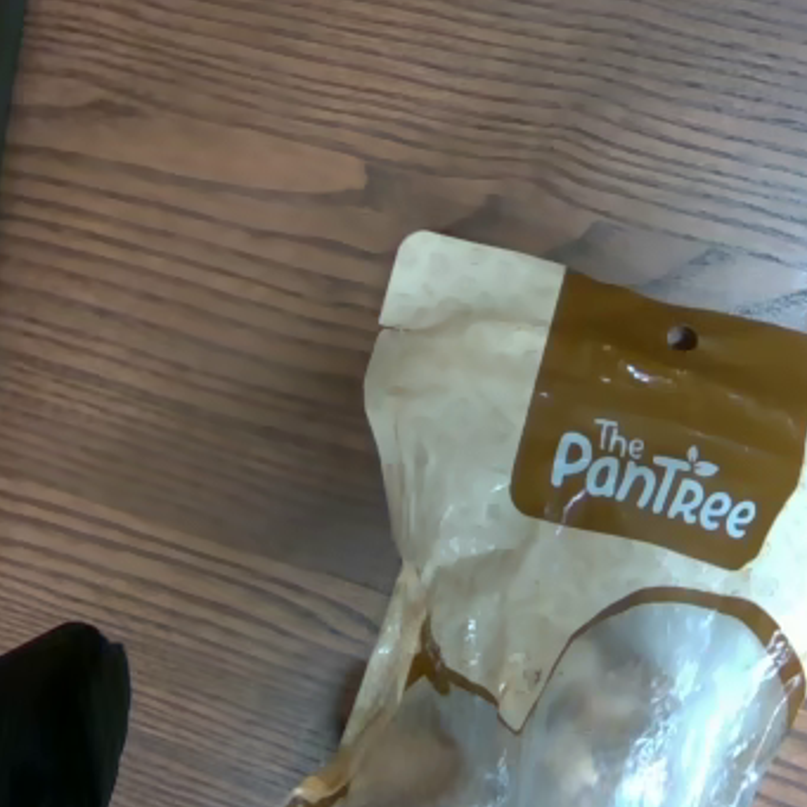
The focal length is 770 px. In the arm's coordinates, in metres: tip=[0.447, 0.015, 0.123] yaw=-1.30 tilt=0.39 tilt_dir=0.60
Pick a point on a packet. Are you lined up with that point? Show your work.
Packet: pixel (670, 465)
Where the gripper would land: (527, 509)
Gap right in the image ≈ 0.034 m
Gap up in the image ≈ 0.010 m
Image right, in the arm's axes = (cos(yaw), sin(yaw)) = (cos(-1.30), sin(-1.30)) = (0.267, -0.964)
Image up, in the arm's axes = (-sin(yaw), cos(yaw)) = (0.964, 0.267)
Move = gap right × image right + gap up × image up = 0.034 × (0.267, -0.964) + 0.010 × (0.964, 0.267) = (0.019, -0.030) m
Goal = tip + move = (0.447, 0.015) + (0.019, -0.030) = (0.466, -0.015) m
Distance to move = √(0.019² + (-0.030)²) = 0.036 m
Lined up (within 0.02 m)? 0.036 ≥ 0.02, so no
